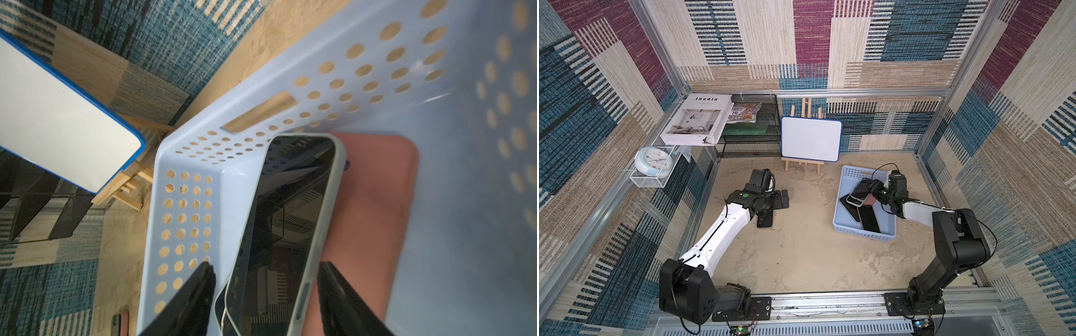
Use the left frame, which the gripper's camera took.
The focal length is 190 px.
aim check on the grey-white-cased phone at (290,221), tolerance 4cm yep
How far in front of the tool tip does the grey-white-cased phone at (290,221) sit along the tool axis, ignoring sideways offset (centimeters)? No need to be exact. Looking down the gripper's axis, the fingertips are behind the grey-white-cased phone at (290,221) by 5cm.
